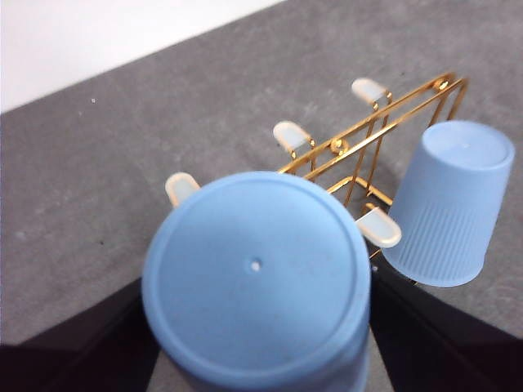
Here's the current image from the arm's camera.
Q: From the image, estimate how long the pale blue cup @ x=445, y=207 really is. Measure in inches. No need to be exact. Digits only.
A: 5
